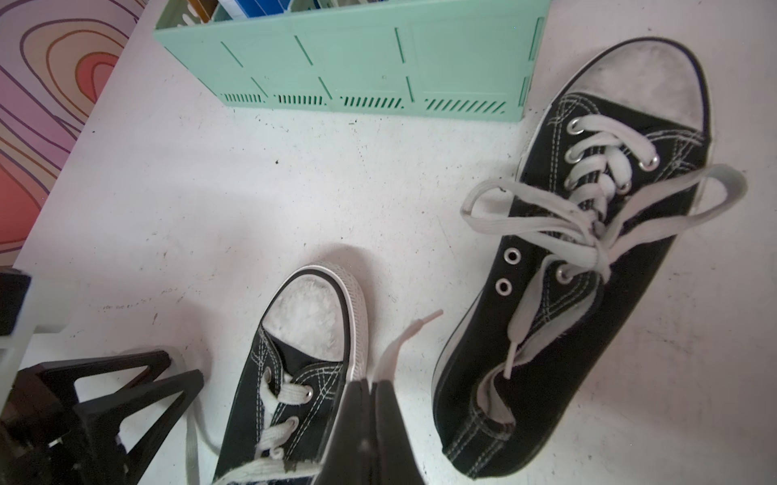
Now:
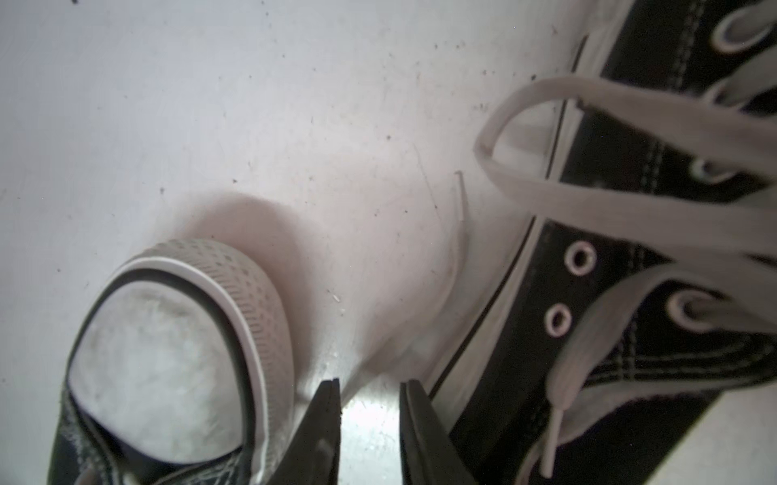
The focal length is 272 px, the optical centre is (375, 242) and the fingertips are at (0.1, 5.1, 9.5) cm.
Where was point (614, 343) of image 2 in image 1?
[538, 301]
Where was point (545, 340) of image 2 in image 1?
[498, 297]
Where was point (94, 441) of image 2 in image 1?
[274, 352]
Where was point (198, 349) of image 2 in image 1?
[328, 303]
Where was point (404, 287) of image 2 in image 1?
[433, 293]
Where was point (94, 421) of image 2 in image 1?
[275, 342]
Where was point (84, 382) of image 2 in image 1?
[273, 323]
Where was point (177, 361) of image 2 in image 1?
[319, 308]
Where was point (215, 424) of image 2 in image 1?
[332, 342]
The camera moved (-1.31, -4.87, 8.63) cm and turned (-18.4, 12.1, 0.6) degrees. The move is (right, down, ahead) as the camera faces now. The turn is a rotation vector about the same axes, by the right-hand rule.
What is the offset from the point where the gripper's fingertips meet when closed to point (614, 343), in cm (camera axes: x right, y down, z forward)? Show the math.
In image 1: (538, 301)
Lens distortion: small
Corrected for the turn = (538, 301) rotated by (18.4, -12.1, -0.6) degrees = (466, 210)
Parallax in x = 466 - 614 = -148 px
Pixels from centre = 466 - 375 = 91 px
Depth = (focal length * move right - pixels from centre * move ahead) / parallax = (272 * (-1.31) - 91 * 8.63) / (-148) = (-356.32 - 785.33) / (-148) = -1141.65 / (-148) = 7.7 cm
Right of the camera ~ 6.8 cm
Down from the camera ~ 2.7 cm
From the fingertips = (right, down, depth) - fingertips = (6.8, 2.7, 7.7) - (0.1, 5.1, 9.5) = (6.7, -2.4, -1.8) cm
Between the fingers? no
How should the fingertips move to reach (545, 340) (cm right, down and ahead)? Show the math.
In image 1: (498, 297)
Lens distortion: small
Corrected for the turn = (498, 297) rotated by (18.4, -12.1, -0.6) degrees = (433, 207)
Parallax in y = 207 - 340 = -133 px
Pixels from centre = 207 - 242 = -35 px
Depth = (focal length * move down - pixels from centre * move ahead) / parallax = (272 * (-4.87) - (-35) * 8.63) / (-133) = (-1324.64 - (-302.05)) / (-133) = -1022.59 / (-133) = 7.7 cm
Right of the camera ~ 4.8 cm
Down from the camera ~ 2.6 cm
From the fingertips = (right, down, depth) - fingertips = (4.8, 2.6, 7.7) - (0.1, 5.1, 9.5) = (4.7, -2.5, -1.8) cm
Between the fingers? no
